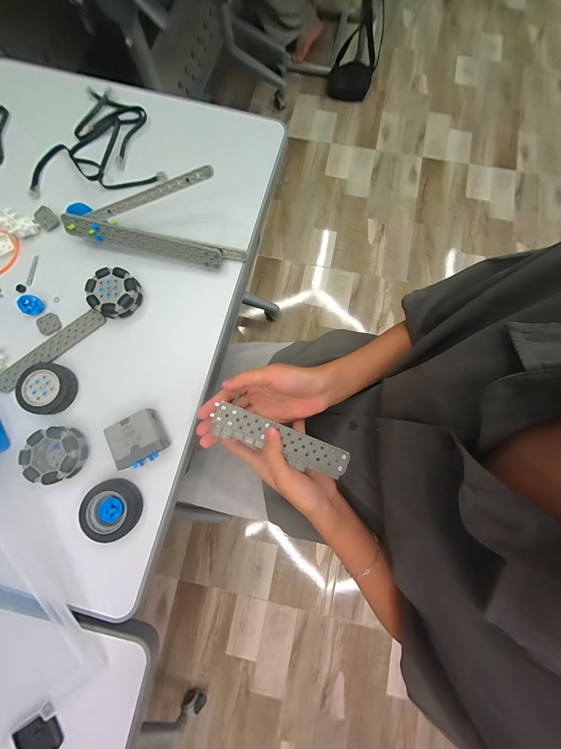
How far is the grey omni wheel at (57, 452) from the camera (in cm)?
29.4
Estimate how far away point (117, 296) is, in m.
0.318
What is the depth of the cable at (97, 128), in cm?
36.9
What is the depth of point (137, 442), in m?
0.286
